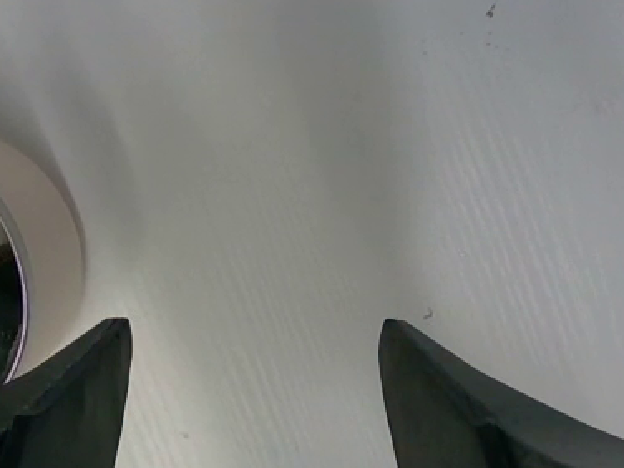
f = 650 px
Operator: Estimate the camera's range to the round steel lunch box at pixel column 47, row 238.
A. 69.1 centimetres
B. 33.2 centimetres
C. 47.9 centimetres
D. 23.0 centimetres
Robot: D.
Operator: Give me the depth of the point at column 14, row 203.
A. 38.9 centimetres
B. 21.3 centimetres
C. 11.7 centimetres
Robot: B.
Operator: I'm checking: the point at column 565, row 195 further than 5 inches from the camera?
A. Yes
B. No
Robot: A.
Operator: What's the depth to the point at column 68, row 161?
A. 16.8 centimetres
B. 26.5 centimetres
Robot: B.
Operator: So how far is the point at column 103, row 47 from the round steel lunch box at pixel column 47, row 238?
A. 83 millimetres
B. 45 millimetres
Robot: A.
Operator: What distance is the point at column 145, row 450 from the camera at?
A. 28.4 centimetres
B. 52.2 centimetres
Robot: A.
